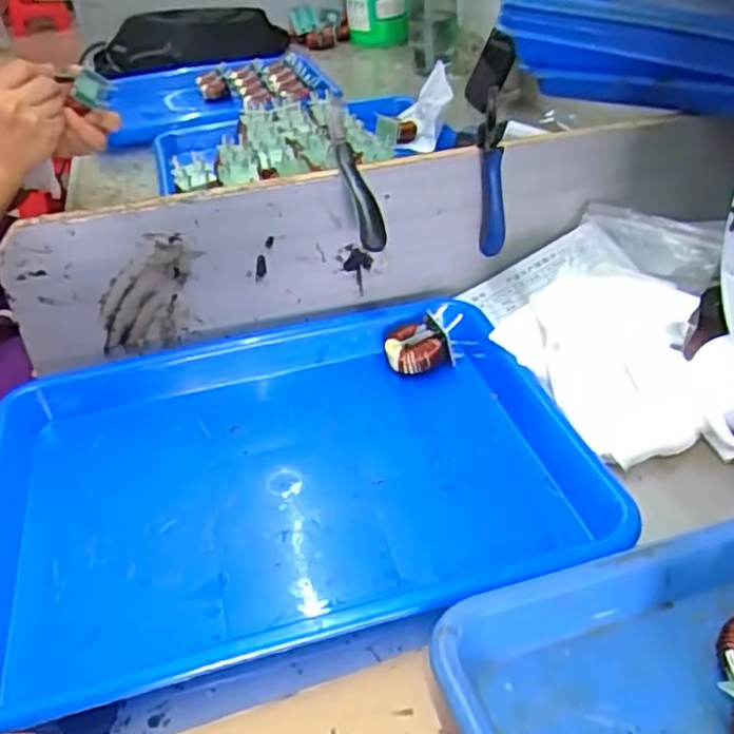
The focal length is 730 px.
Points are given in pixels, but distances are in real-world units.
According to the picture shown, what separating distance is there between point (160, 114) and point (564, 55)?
68.9cm

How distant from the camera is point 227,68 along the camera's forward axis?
108.9 centimetres

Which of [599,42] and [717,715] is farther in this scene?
[599,42]

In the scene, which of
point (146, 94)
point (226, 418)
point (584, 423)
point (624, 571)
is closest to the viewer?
point (624, 571)

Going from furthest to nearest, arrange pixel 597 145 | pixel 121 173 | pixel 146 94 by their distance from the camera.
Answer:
pixel 146 94, pixel 121 173, pixel 597 145

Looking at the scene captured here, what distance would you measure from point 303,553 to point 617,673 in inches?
6.41

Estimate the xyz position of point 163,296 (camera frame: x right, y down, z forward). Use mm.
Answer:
(-140, -48, 502)

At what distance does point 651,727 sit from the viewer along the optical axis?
299 millimetres

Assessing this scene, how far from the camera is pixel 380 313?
53.0cm

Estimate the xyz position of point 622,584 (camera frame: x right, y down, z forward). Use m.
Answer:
(0.117, 0.100, 0.335)

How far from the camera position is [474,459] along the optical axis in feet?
1.433

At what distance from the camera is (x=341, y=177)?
48.7 cm

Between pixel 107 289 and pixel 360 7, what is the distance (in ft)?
3.312

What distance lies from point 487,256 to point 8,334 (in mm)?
532

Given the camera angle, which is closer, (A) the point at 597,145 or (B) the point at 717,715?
(B) the point at 717,715

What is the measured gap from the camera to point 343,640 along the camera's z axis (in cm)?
32.1

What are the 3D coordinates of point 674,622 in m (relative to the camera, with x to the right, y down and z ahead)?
(0.143, 0.119, 0.339)

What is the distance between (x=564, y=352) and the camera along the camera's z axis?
44.7 cm

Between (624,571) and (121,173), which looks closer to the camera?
(624,571)

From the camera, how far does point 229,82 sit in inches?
43.32

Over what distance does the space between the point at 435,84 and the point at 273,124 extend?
0.195 m

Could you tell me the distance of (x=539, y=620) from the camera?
12.77 inches

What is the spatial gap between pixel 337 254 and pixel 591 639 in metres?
0.303
